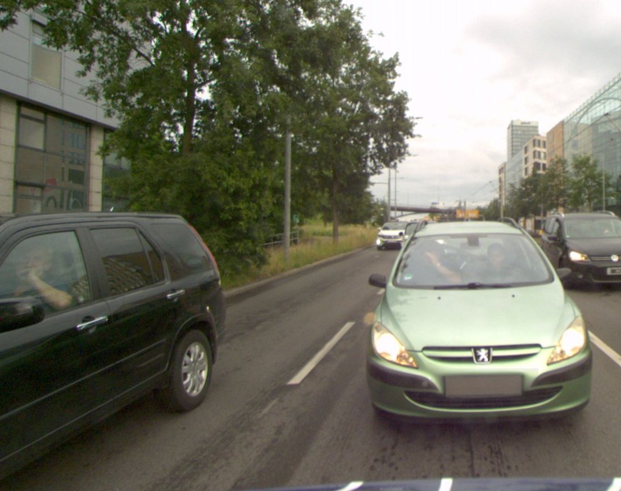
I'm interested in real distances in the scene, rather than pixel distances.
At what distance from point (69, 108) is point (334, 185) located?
12451 mm

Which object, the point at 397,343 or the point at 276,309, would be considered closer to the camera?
the point at 397,343

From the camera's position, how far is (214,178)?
37.6ft

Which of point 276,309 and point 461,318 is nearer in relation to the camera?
point 461,318

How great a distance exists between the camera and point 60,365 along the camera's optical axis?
3.41 m

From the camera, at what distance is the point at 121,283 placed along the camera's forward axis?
4.26m

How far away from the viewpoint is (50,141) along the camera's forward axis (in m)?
26.5

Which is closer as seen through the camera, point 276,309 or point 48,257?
point 48,257

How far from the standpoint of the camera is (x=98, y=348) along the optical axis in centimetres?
366

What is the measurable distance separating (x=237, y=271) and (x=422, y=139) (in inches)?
672

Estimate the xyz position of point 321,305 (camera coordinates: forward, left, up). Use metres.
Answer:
(10.70, -0.37, -1.20)

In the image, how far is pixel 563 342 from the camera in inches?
133

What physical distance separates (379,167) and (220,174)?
655 inches

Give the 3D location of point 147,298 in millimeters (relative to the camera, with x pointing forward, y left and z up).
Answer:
(4360, 1123, -391)

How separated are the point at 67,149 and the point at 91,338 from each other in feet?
85.4

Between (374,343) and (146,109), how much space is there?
366 inches

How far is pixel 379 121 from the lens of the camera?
1055 inches

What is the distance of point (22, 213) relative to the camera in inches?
1044

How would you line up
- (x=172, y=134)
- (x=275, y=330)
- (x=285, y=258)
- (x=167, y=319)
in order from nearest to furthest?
(x=167, y=319) → (x=275, y=330) → (x=172, y=134) → (x=285, y=258)

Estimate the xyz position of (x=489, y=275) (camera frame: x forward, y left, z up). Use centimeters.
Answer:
(516, -193, -33)

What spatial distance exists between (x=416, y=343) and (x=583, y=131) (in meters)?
29.8

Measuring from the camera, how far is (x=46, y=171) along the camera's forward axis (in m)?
26.4

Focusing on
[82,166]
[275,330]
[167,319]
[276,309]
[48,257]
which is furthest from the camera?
[82,166]
